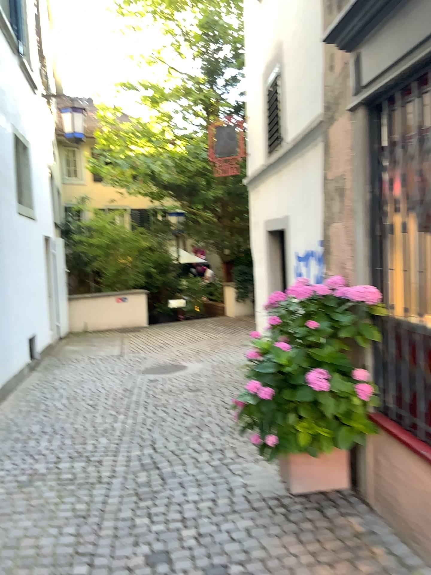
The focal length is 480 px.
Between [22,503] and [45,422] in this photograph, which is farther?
[45,422]

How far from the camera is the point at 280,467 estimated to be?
294 cm

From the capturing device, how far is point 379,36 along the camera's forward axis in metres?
2.45

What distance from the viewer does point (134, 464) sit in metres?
3.65

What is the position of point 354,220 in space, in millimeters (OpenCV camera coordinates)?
(812, -354, 2779)

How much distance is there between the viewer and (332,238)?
135 inches

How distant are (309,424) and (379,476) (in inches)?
20.9

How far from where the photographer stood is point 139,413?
4996 mm

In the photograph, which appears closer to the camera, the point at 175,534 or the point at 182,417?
the point at 175,534

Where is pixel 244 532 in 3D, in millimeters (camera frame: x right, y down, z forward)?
(163, 1359, 2596)

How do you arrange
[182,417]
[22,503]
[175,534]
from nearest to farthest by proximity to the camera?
[175,534] < [22,503] < [182,417]

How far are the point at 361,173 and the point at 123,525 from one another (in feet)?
7.97

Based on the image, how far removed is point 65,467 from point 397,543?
2.41 metres

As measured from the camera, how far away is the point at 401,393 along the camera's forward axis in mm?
2555

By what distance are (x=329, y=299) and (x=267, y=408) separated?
0.74 metres

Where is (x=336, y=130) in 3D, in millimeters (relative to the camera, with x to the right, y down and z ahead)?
(823, -1015, 3229)

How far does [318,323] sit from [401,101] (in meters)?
1.24

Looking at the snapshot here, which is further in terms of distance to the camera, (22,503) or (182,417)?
(182,417)

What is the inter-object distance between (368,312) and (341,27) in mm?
1598

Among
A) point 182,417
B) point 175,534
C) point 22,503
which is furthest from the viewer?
point 182,417

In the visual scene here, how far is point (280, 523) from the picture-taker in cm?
265

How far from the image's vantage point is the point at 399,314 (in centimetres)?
259

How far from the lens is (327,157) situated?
11.3 ft
